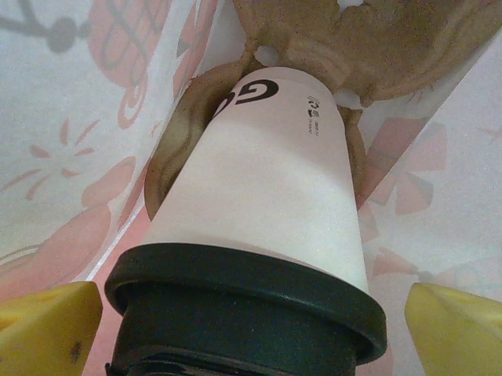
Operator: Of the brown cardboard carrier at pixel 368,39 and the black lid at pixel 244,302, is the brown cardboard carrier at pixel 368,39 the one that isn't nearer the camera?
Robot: yes
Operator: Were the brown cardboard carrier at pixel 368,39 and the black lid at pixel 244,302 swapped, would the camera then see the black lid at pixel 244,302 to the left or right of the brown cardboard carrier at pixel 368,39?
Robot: right
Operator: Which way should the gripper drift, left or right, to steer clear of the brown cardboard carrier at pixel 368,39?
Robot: left
